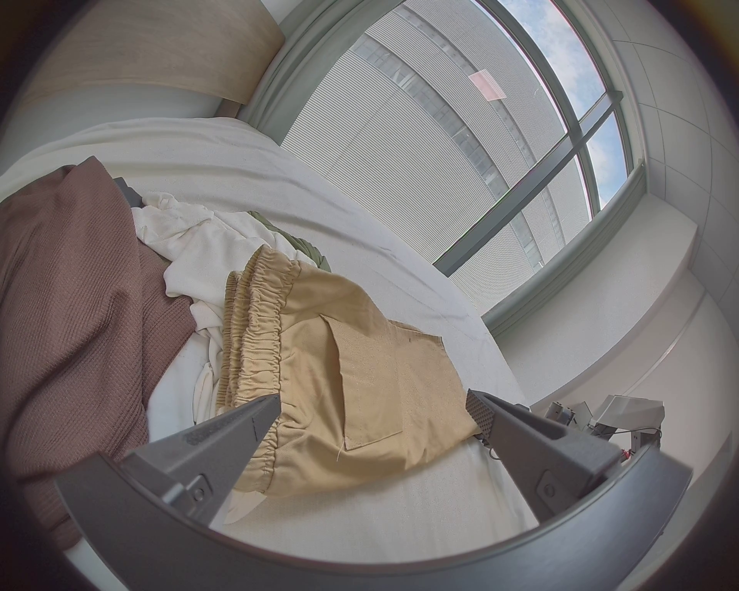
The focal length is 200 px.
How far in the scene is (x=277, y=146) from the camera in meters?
0.73

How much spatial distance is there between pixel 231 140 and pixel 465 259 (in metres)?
1.46

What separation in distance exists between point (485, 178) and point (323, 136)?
40.68 inches

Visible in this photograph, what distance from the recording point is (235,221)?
231 mm

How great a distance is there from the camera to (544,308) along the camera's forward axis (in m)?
1.56

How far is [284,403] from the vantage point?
0.353 ft

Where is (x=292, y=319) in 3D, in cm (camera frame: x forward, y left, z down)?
(14.6, 5.9, 1.8)

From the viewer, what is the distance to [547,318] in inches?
59.13

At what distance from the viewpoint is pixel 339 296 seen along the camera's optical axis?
19.2 cm

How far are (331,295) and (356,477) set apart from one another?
0.520 feet

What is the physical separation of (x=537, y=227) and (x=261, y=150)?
1.81 meters

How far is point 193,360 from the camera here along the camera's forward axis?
0.362 feet

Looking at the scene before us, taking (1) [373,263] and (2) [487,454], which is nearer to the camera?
(2) [487,454]

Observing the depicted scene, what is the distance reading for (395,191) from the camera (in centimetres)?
110.0

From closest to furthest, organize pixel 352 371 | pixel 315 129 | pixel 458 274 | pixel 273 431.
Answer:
pixel 273 431 → pixel 352 371 → pixel 315 129 → pixel 458 274

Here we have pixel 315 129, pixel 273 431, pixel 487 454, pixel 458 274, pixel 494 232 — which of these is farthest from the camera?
pixel 458 274

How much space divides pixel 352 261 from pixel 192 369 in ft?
1.26

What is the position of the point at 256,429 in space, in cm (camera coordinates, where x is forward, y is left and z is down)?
(6.5, 4.6, 5.5)

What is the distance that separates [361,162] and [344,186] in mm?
167

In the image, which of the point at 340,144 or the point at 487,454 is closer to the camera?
the point at 487,454

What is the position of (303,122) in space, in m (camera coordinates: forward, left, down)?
(0.793, 0.341, -0.893)

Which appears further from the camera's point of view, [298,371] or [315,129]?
[315,129]

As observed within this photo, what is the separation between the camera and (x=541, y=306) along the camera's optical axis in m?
1.55
